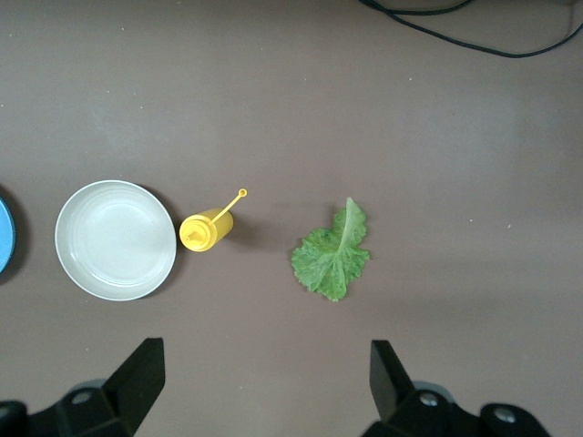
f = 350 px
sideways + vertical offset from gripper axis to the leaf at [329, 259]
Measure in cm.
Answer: 7.2 centimetres right, 5.2 centimetres down
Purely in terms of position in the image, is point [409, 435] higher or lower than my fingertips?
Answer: Lower
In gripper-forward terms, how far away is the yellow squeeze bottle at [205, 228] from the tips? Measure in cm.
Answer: 27.2 centimetres
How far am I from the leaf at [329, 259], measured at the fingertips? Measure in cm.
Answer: 41.2 centimetres
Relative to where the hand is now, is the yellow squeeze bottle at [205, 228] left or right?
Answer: Left
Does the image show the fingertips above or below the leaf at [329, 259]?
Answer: Below
